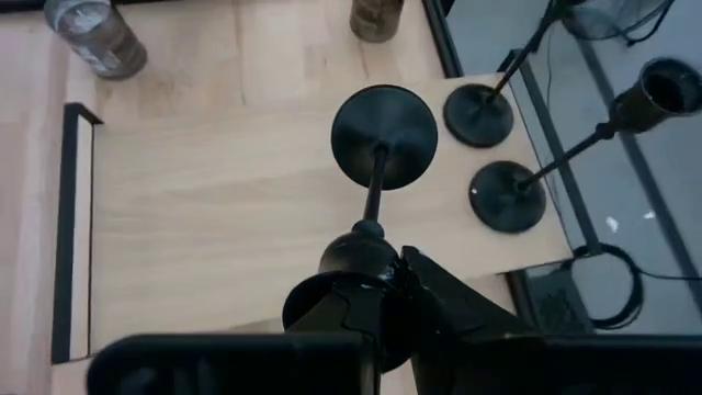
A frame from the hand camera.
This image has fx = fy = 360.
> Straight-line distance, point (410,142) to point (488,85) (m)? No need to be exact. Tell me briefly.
Estimated: 0.20 m.
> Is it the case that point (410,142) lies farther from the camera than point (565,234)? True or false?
false
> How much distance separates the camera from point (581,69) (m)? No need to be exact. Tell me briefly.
Maybe 1.60 m.
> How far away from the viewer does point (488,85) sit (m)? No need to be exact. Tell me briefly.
About 0.36 m from the camera.
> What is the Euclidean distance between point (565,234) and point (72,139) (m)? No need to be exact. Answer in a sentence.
The distance is about 0.42 m.
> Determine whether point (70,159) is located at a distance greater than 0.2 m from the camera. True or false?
true
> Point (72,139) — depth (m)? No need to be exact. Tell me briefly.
0.28 m or so.
